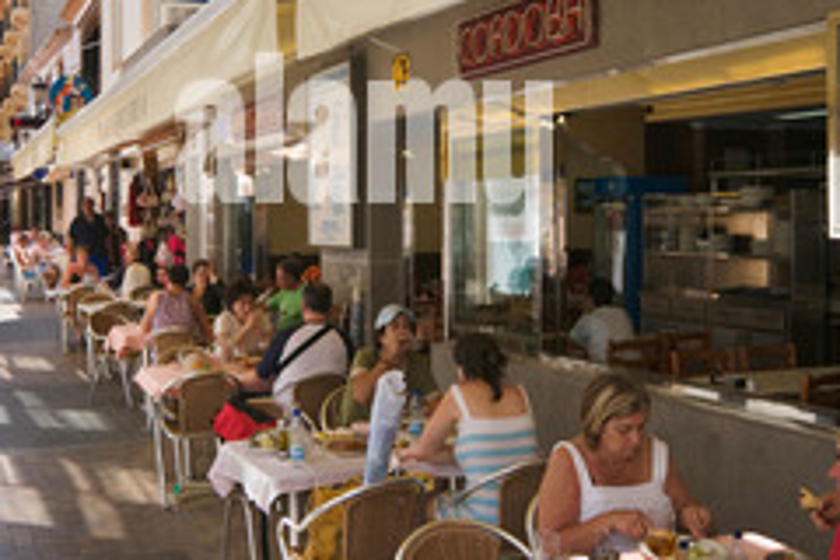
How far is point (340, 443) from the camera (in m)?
5.625
